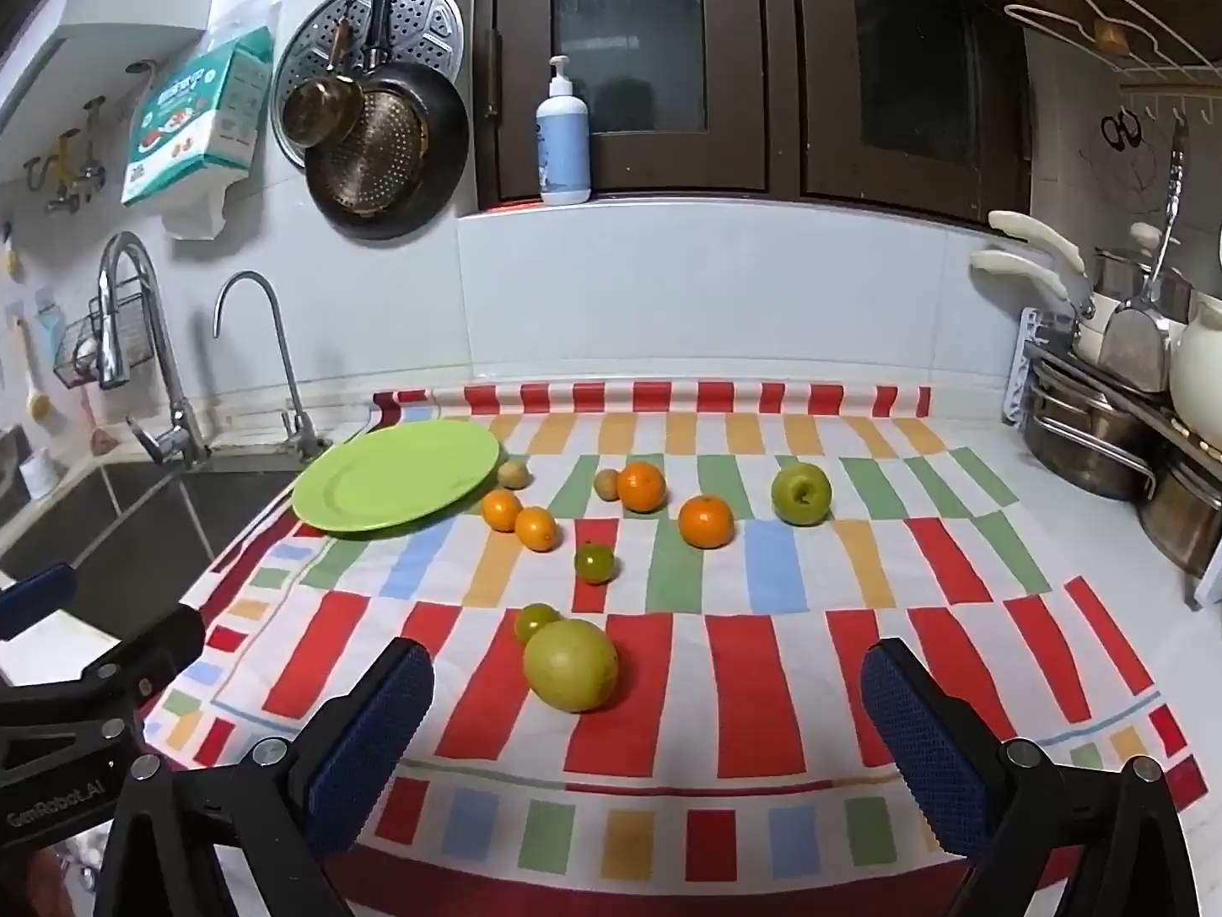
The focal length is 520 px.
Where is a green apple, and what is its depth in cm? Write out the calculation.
Pixel: (801, 493)
Edges: (801, 462), (801, 526)
Apparent size = 526 - 462 = 64 px
Real size ≈ 5.1 cm
Depth = focal length * real size / apparent size = 520 * 5.1 / 64 = 41.4 cm
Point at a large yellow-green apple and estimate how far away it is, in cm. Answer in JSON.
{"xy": [570, 662], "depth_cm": 24.7}
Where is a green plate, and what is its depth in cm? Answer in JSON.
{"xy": [385, 480], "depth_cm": 48.4}
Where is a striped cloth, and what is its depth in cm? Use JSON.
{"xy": [757, 690], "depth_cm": 27.2}
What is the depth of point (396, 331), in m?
0.60
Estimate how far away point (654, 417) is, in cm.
60.7
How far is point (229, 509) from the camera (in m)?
0.48
